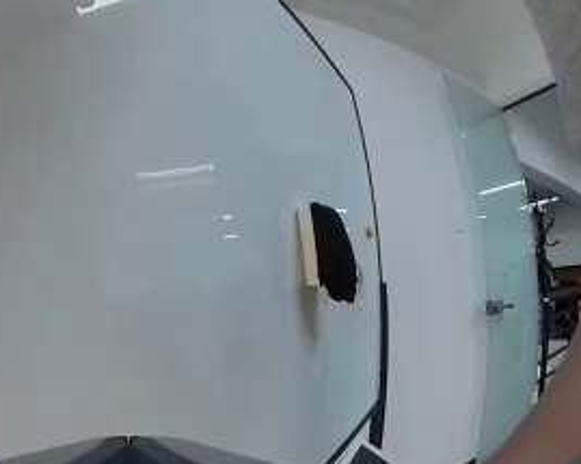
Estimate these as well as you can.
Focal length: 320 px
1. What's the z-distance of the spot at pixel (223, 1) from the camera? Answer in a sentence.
The camera is separated from the spot at pixel (223, 1) by 446 millimeters.
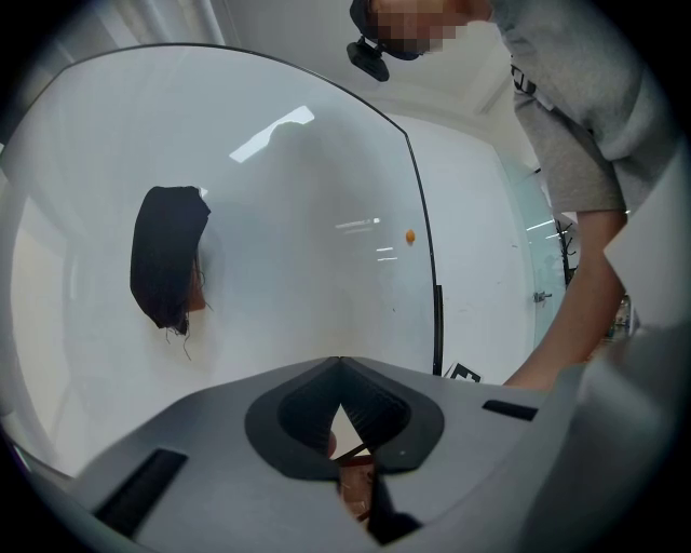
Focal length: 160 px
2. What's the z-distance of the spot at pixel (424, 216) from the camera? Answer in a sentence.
The camera is separated from the spot at pixel (424, 216) by 457 millimeters.
